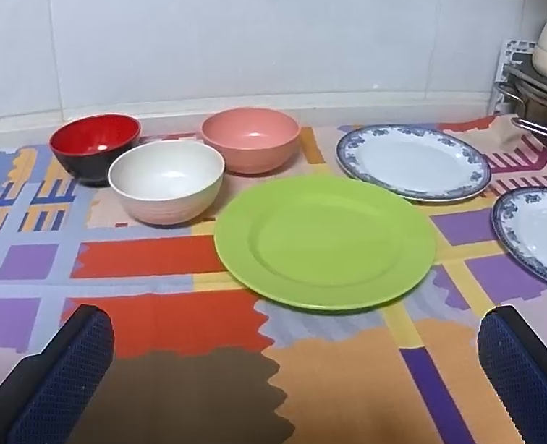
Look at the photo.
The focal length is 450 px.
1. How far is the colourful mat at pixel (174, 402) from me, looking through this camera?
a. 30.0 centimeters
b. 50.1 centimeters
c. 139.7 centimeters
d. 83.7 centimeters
a
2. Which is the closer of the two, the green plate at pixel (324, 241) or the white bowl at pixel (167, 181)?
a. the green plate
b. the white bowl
a
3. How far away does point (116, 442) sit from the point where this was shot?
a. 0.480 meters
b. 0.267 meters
b
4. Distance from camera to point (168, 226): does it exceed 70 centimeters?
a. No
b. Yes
a
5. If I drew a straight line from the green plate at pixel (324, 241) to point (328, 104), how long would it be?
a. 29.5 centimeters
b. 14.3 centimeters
a
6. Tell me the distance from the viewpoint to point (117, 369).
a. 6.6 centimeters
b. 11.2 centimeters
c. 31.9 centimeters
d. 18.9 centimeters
c
